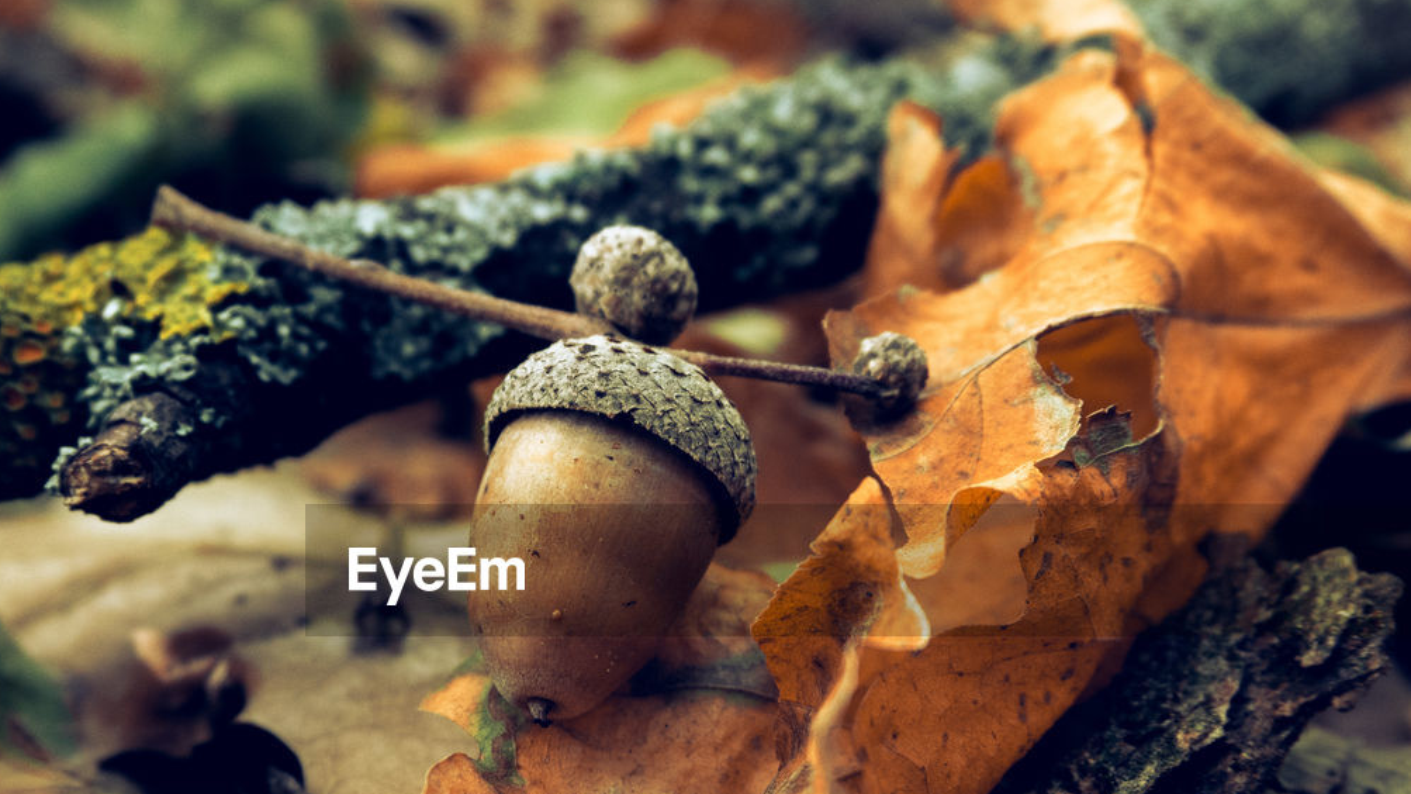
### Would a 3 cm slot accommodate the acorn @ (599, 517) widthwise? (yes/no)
Yes.

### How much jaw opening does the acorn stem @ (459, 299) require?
About 0.2 cm.

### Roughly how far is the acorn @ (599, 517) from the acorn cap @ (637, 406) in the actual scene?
About 0.8 cm.

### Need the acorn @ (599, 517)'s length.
About 2.7 cm.

